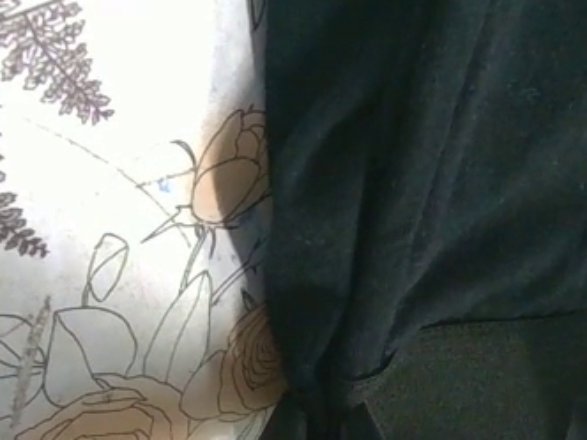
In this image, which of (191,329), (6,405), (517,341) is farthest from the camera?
(517,341)

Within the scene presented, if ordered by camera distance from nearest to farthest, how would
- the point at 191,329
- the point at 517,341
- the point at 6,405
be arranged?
the point at 6,405 → the point at 191,329 → the point at 517,341

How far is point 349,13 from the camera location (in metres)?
0.117

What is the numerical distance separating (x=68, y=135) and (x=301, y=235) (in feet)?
0.140

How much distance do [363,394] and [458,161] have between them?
0.149 ft

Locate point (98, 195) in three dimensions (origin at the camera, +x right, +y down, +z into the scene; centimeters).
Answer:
(-2.5, -0.3, 10.2)

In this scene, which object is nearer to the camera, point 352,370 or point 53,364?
point 53,364

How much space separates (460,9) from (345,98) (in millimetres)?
22

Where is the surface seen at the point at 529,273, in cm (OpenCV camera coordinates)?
(5.2, 1.2, 16.4)

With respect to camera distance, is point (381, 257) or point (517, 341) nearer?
point (381, 257)

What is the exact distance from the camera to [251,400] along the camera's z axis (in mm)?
142

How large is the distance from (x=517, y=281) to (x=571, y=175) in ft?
0.083

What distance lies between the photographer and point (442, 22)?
11.9 cm

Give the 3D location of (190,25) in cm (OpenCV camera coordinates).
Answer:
(-1.3, -2.5, 10.3)

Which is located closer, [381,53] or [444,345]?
[381,53]

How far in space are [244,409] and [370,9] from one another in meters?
0.074

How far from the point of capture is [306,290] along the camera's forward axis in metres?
0.130

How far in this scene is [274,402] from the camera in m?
0.147

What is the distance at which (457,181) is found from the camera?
5.52 inches

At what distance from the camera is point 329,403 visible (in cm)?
13.2

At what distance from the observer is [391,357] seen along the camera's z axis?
14.4 cm

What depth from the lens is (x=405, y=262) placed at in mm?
129
